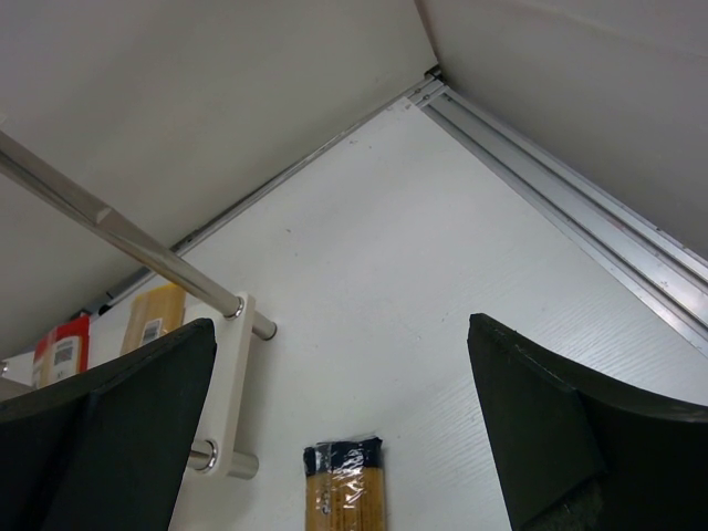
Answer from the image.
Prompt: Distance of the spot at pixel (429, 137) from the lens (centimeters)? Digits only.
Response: 60.4

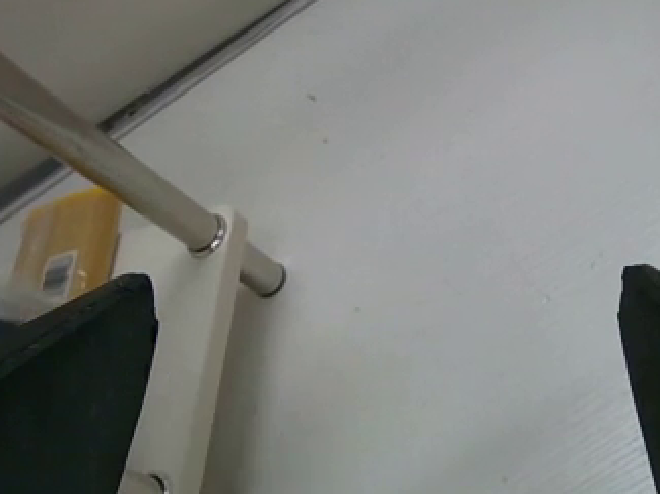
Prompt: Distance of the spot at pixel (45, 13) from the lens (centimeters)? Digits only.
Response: 71.4

